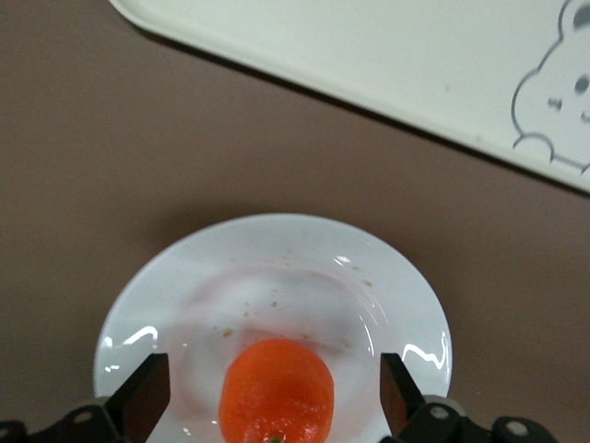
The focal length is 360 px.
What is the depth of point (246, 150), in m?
0.223
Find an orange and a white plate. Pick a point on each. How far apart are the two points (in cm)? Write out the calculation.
Orange: pixel (277, 392), depth ≈ 20.9 cm
White plate: pixel (166, 287), depth ≈ 22.1 cm
Offset in the image plane ≈ 9.1 cm
Depth offset = 22.1 − 20.9 = 1.2 cm
Straight-line distance = √(offset in the image plane² + depth offset²) = √(9.1² + 1.2²) = 9.2 cm
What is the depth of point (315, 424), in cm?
21.2
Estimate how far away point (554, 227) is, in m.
0.256
